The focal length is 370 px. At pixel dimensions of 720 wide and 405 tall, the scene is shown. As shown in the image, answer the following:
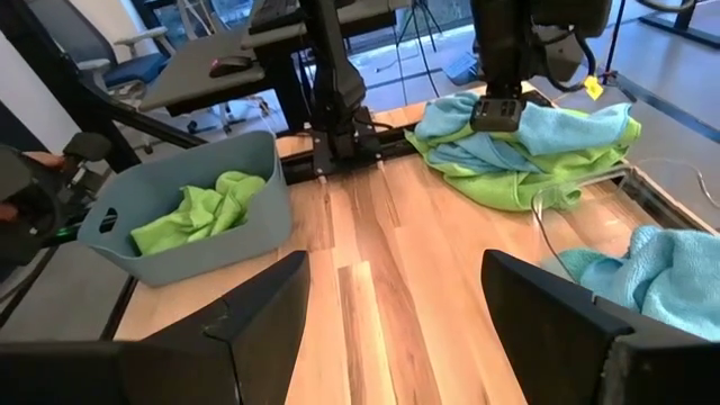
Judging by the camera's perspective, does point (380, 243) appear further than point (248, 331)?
Yes

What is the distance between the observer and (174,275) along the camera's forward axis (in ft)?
1.73

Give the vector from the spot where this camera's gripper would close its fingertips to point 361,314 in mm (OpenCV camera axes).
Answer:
(-17, 116, 330)

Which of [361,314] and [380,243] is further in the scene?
[380,243]

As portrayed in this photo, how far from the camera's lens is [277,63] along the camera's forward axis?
3.233 feet

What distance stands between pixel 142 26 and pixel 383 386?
3792 mm

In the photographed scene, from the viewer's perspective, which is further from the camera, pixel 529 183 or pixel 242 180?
pixel 242 180

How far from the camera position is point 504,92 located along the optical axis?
44.3 cm

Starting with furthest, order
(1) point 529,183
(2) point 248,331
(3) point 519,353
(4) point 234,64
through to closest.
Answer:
(4) point 234,64, (1) point 529,183, (3) point 519,353, (2) point 248,331

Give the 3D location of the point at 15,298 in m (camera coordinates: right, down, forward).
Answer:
(-1.845, 0.504, 1.896)

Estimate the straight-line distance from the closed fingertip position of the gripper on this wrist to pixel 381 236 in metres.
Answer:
0.42

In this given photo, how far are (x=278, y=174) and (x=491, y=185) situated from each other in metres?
0.31

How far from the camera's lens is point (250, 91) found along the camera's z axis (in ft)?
3.33

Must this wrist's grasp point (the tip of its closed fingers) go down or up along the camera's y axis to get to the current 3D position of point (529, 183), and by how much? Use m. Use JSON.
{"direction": "up", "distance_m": 0.045}

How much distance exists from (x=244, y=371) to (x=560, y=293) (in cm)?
6.3

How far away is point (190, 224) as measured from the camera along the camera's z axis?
53.3cm

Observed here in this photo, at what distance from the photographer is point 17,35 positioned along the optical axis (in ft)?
1.52

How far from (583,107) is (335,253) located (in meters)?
2.23

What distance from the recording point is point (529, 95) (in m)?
0.71

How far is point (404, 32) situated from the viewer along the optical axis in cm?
341.7

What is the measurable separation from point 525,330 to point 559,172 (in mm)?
504

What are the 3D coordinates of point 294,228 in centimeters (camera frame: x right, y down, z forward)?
(-11.5, 4.2, 58.1)

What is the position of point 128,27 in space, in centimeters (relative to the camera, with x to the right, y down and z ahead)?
(-199.5, -146.7, 302.3)

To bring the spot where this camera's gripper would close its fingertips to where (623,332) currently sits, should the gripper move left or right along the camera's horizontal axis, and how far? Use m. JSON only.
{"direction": "right", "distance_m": 0.032}

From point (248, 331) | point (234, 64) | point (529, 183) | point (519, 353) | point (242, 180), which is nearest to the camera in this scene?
point (248, 331)

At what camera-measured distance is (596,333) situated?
6.1 centimetres

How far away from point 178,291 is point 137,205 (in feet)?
0.56
